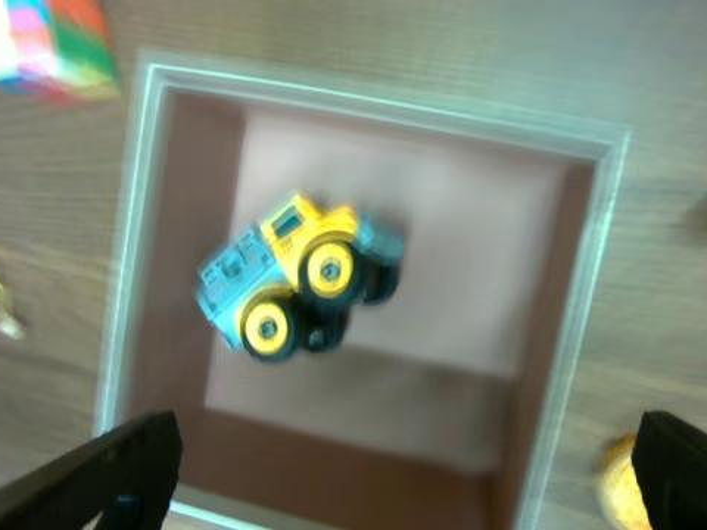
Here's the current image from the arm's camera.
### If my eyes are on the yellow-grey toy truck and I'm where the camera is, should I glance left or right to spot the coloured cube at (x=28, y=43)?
Left.

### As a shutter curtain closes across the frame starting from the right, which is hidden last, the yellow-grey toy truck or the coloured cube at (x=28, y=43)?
The coloured cube.

